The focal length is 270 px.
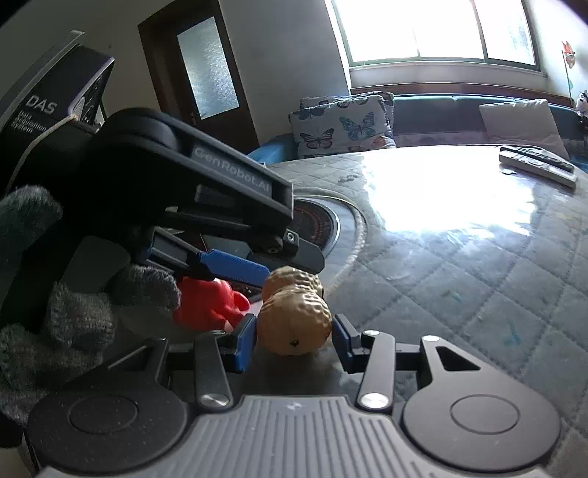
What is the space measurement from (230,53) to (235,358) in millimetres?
2287

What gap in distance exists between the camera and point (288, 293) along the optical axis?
0.14 metres

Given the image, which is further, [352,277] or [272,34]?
[272,34]

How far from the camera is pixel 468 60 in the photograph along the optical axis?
5.348 ft

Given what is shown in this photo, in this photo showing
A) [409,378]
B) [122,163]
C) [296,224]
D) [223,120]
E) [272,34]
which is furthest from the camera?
[223,120]

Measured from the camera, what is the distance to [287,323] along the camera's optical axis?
0.417 feet

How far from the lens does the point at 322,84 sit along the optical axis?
5.495 ft

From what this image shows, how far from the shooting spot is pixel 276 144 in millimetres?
1558

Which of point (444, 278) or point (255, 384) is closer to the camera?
point (255, 384)

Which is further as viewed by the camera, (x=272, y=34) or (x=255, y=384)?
(x=272, y=34)

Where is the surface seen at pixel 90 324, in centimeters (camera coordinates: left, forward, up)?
(7.9, 8.2, -2.7)

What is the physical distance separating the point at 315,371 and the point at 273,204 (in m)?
0.11

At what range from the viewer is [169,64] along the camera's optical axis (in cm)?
194.2

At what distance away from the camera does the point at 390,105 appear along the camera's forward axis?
1400 mm

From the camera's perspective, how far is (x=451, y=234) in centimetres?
23.5

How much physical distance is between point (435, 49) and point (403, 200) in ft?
8.45

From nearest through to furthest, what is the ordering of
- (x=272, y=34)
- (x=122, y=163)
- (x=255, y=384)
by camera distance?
1. (x=122, y=163)
2. (x=255, y=384)
3. (x=272, y=34)

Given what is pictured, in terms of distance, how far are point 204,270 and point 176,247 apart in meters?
0.02

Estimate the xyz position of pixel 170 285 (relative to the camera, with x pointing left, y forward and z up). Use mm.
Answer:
(55, 114, -13)

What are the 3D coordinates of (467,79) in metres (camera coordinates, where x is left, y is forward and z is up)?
(-1.516, 1.656, 1.536)

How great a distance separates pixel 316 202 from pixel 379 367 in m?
0.32

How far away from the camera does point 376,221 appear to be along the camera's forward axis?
290mm

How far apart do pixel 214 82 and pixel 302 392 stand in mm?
2716
